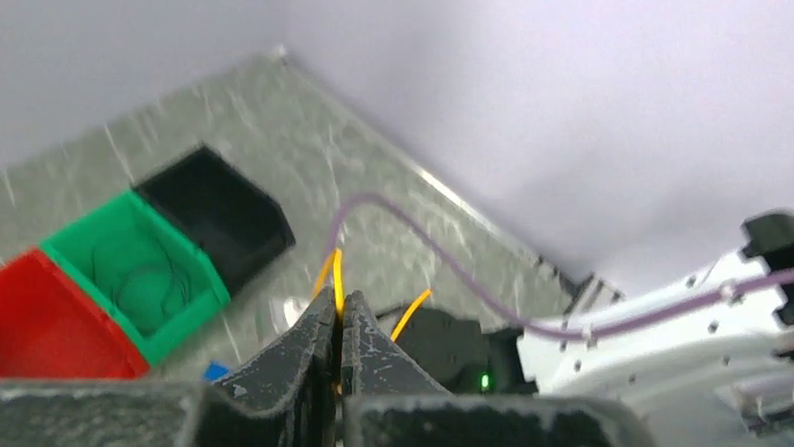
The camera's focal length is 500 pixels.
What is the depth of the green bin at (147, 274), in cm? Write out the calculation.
Real size ≈ 18.6 cm
Opposite edges: (87, 214), (196, 328)
Apparent size = √((196 - 87)² + (328 - 214)²) = 158 px
Depth = focal length · real size / apparent size = 500 · 18.6 / 158 = 58.9 cm
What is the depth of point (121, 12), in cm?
66.3
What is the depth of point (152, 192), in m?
0.644
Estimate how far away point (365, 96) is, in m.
0.913
